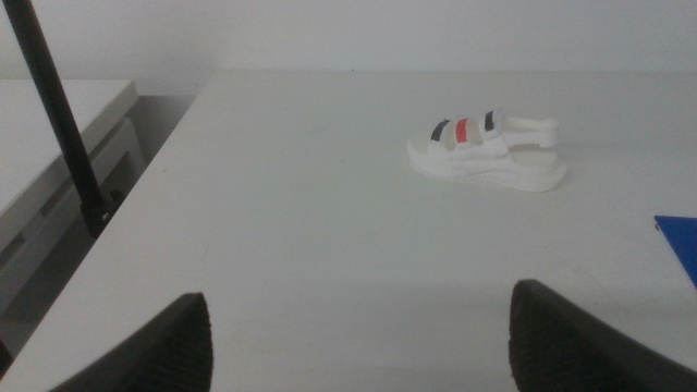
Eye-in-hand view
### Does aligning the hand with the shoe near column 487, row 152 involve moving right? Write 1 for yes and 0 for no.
1

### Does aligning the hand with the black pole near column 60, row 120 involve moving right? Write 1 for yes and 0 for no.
0

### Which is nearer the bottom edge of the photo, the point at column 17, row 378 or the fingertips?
The point at column 17, row 378

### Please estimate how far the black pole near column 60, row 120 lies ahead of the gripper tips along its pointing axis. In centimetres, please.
Approx. 31.3 centimetres

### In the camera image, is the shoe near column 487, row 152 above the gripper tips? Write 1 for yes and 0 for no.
1

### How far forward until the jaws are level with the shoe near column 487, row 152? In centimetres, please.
Approx. 29.7 centimetres

